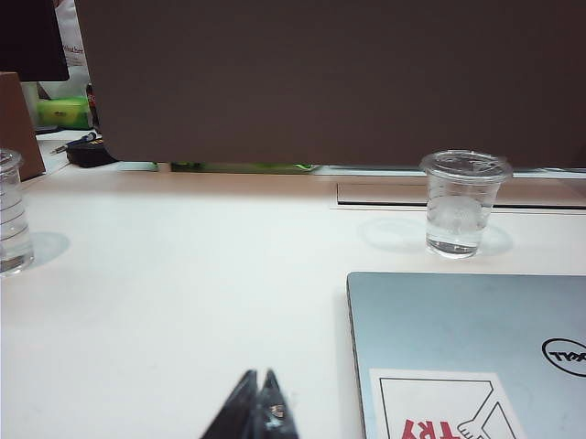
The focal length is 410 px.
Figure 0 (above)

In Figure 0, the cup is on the right.
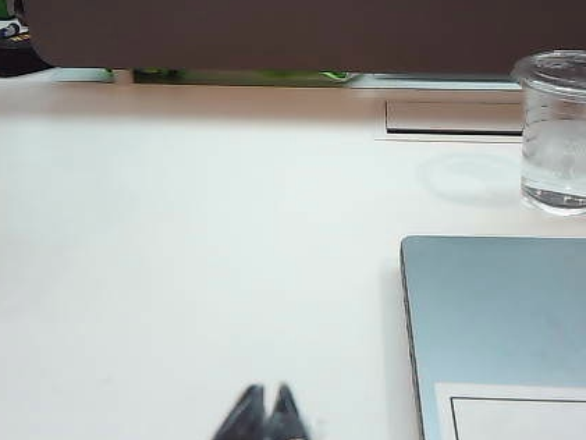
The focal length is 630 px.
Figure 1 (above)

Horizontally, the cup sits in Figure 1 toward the right.
